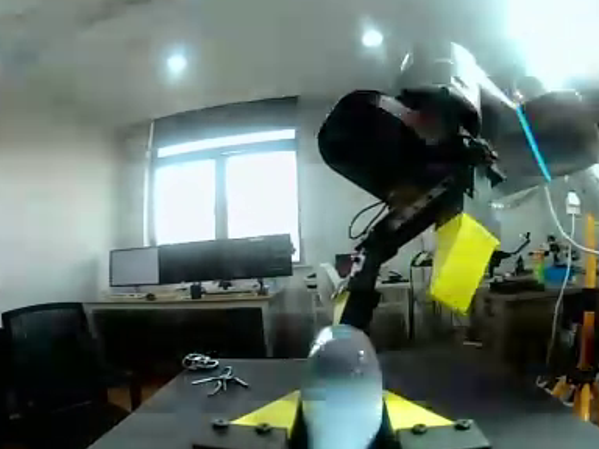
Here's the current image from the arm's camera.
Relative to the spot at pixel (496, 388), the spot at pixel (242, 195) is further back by 8.7ft.
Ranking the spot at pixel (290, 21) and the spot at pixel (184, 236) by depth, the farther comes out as the spot at pixel (184, 236).
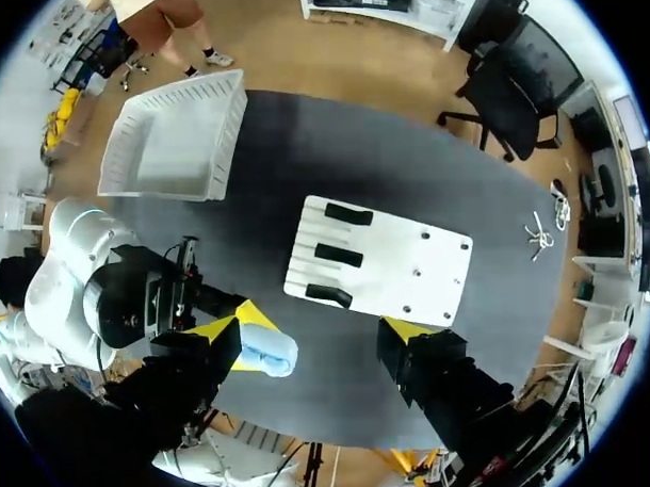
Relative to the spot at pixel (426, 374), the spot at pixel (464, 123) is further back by 3.3ft.
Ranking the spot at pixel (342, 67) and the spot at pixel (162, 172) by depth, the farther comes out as the spot at pixel (342, 67).
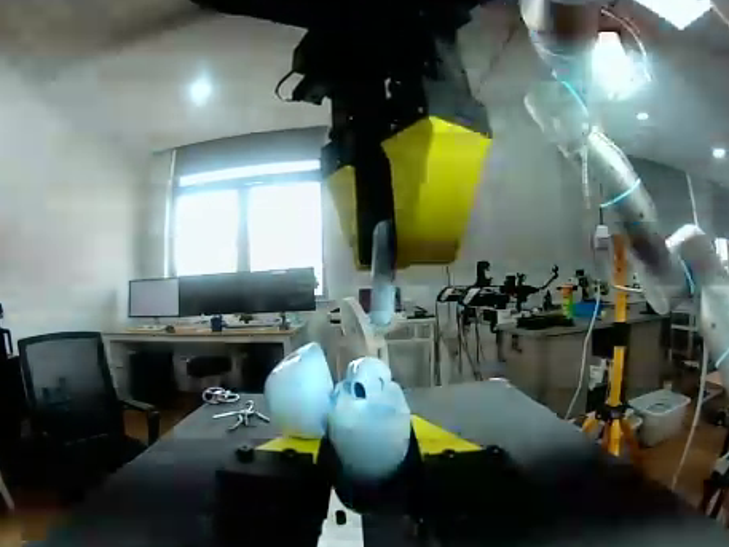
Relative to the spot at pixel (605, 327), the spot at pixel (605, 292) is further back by 2.7ft.
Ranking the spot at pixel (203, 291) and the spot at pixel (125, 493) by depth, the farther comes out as the spot at pixel (203, 291).
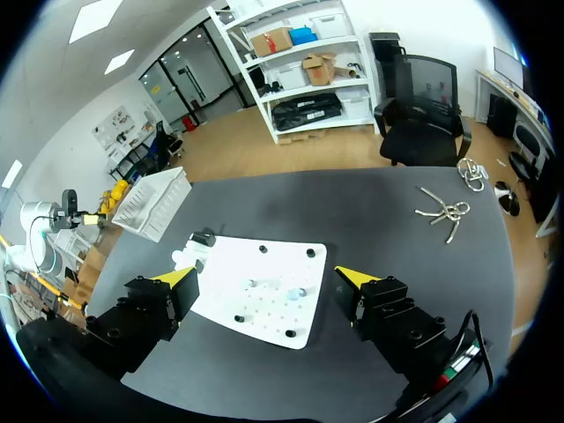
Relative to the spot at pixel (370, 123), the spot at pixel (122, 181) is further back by 2.3ft.
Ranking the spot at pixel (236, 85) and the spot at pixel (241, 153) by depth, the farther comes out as the spot at pixel (236, 85).
